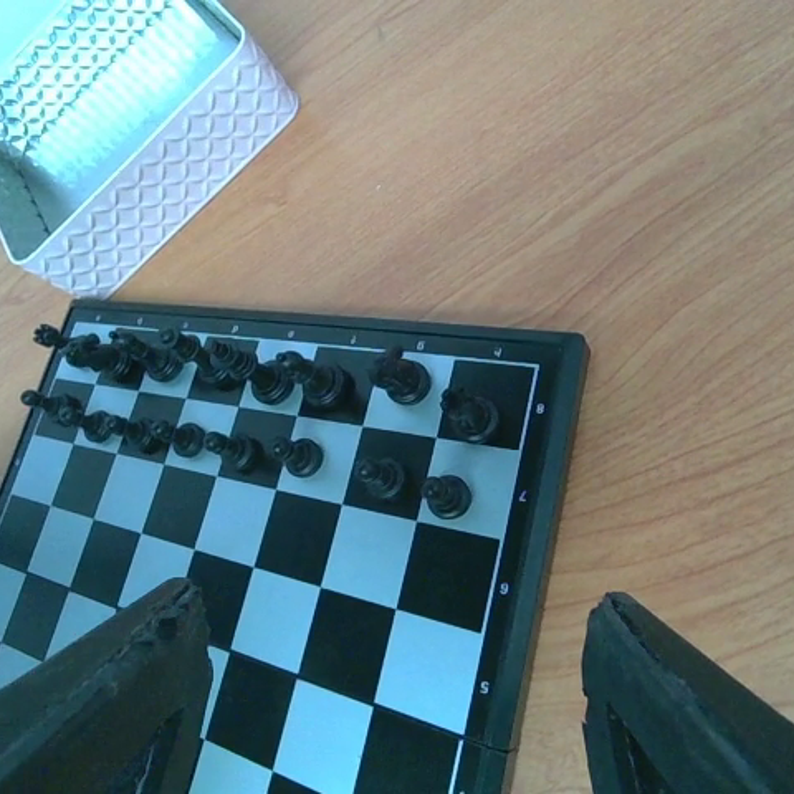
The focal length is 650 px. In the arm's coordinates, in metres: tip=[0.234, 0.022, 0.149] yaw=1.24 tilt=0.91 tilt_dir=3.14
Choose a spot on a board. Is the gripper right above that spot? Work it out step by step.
Board: pixel (373, 624)
Spot straight below the gripper: (571, 627)
Error right in the image: about -0.065 m
Error up in the image: about 0.002 m
Image right, in the arm's axes = (cos(yaw), sin(yaw)) = (cos(1.24), sin(1.24)) = (0.325, 0.946)
Image up, in the arm's axes = (-sin(yaw), cos(yaw)) = (-0.946, 0.325)
Move = error right * image right + error up * image up = -0.065 * (0.325, 0.946) + 0.002 * (-0.946, 0.325) = (-0.023, -0.061) m
Goal = tip + move = (0.234, 0.022) + (-0.023, -0.061) = (0.211, -0.039) m
Distance to move = sqrt((-0.023)^2 + (-0.061)^2) = 0.065 m
Lined up (within 0.02 m)? 0.065 >= 0.02, so no
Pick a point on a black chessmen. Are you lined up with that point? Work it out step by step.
Black chessmen: pixel (300, 455)
Spot straight below the gripper: (571, 627)
Error right in the image: about -0.092 m
Error up in the image: about 0.065 m
Image right, in the arm's axes = (cos(yaw), sin(yaw)) = (cos(1.24), sin(1.24)) = (0.325, 0.946)
Image up, in the arm's axes = (-sin(yaw), cos(yaw)) = (-0.946, 0.325)
Move = error right * image right + error up * image up = -0.092 * (0.325, 0.946) + 0.065 * (-0.946, 0.325) = (-0.091, -0.066) m
Goal = tip + move = (0.234, 0.022) + (-0.091, -0.066) = (0.143, -0.044) m
Distance to move = sqrt((-0.091)^2 + (-0.066)^2) = 0.112 m
Lined up (within 0.02 m)? 0.112 >= 0.02, so no
